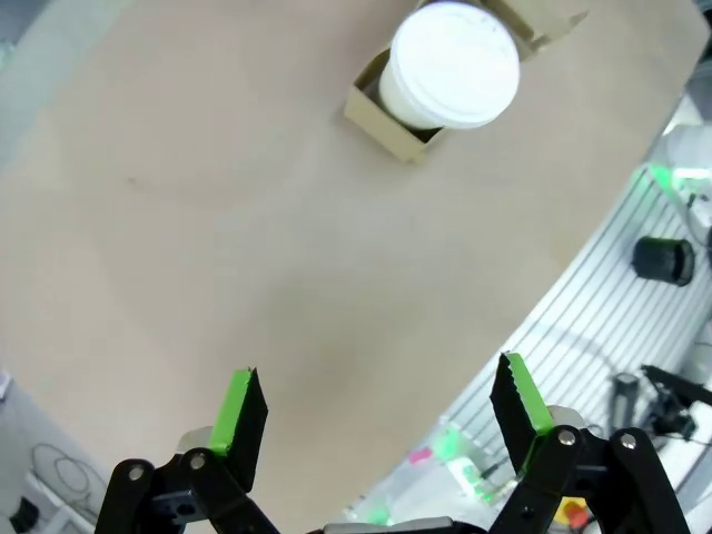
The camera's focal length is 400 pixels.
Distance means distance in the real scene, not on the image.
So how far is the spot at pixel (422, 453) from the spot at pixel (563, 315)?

0.324 m

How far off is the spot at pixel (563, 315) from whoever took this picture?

0.609 m

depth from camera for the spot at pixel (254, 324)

0.411 m

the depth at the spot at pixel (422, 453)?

0.598 m

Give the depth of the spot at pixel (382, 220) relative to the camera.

0.414 m

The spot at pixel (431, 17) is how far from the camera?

0.223 m

